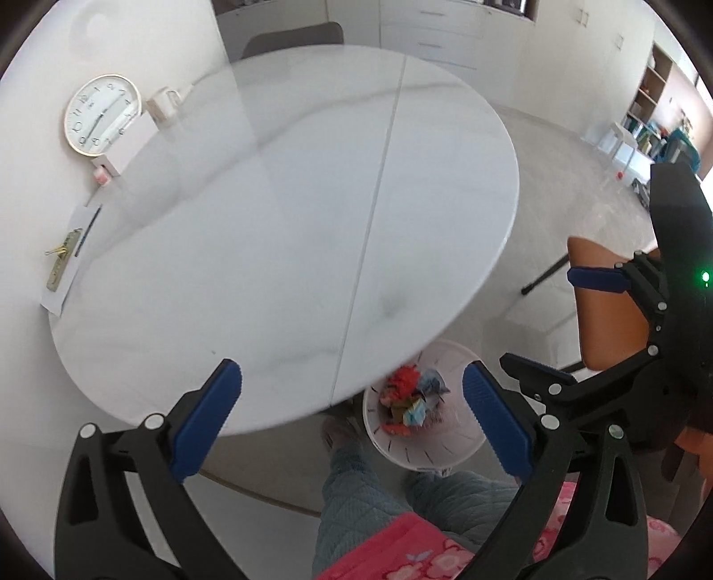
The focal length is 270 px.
### Check whether the camera can see a crumpled red wad.
Yes

### Locate the white oval table with one point.
(290,201)

### Report the depth value at the white slotted waste bin at (424,460). Roughly is fine.
About 19 inches.

